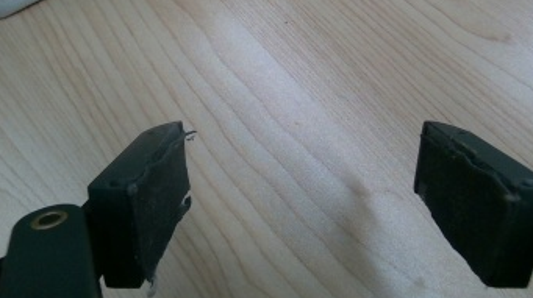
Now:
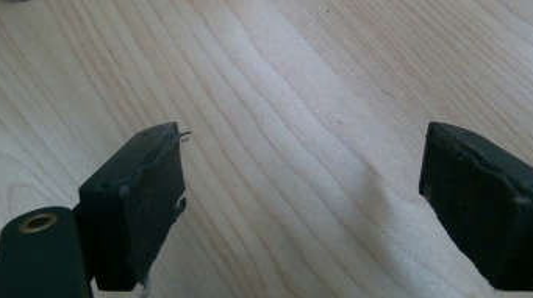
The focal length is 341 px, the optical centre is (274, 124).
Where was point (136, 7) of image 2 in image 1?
[108, 22]
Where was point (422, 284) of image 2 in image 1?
[373, 271]
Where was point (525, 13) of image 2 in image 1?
[465, 22]
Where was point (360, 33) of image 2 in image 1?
[315, 42]
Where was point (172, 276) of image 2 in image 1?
hidden
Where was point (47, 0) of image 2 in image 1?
[24, 18]
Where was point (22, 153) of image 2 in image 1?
out of view
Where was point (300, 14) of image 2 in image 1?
[261, 26]
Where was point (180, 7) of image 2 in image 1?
[149, 21]
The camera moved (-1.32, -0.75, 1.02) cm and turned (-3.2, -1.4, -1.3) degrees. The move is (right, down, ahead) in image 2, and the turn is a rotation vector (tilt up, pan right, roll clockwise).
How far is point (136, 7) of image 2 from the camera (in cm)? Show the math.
Match in image 1: (108, 22)
Lens distortion: small
With the camera's turn undone = (108, 22) rotated by (3.2, 1.4, 1.3) degrees = (118, -2)
Parallax in x = 118 − 136 = -18 px
Pixels from centre = 118 − 274 = -156 px
Depth = (focal length × move right − pixels from centre × move ahead) ÷ parallax = (341 × (-1.32) − (-156) × 1.02) ÷ (-18) = (-450.12 − (-159.12)) ÷ (-18) = -291 ÷ (-18) = 16.2 cm
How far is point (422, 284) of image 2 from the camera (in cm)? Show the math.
Match in image 1: (373, 271)
Lens distortion: small
With the camera's turn undone = (373, 271) rotated by (3.2, 1.4, 1.3) degrees = (377, 252)
Parallax in x = 377 − 422 = -45 px
Pixels from centre = 377 − 274 = 103 px
Depth = (focal length × move right − pixels from centre × move ahead) ÷ parallax = (341 × (-1.32) − 103 × 1.02) ÷ (-45) = (-450.12 − 105.06) ÷ (-45) = -555.18 ÷ (-45) = 12.3 cm
